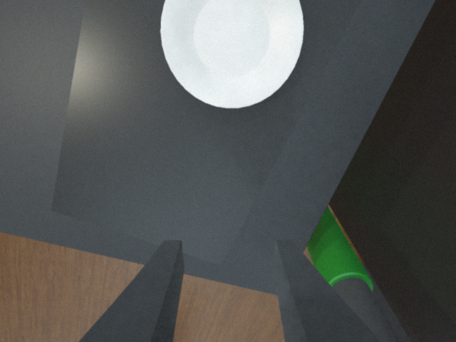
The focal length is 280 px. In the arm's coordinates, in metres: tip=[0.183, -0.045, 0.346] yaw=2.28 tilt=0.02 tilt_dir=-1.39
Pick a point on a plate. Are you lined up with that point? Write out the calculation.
Plate: pixel (231, 47)
Going straight down, the gripper lands at: (231, 105)
Offset right in the picture ≈ 0.001 m
Offset up in the picture ≈ 0.077 m
Picture right, in the arm's axes = (cos(yaw), sin(yaw)) = (cos(2.28), sin(2.28)) = (-0.651, 0.759)
Picture up, in the arm's axes = (-sin(yaw), cos(yaw)) = (-0.759, -0.651)
Move = offset right × picture right + offset up × picture up = 0.001 × (-0.651, 0.759) + 0.077 × (-0.759, -0.651) = (-0.059, -0.049) m
Target = tip + move = (0.183, -0.045) + (-0.059, -0.049) = (0.124, -0.094) m
Length of the move = √((-0.059)² + (-0.049)²) = 0.077 m
Lined up (within 0.02 m)? 0.077 ≥ 0.02, so no
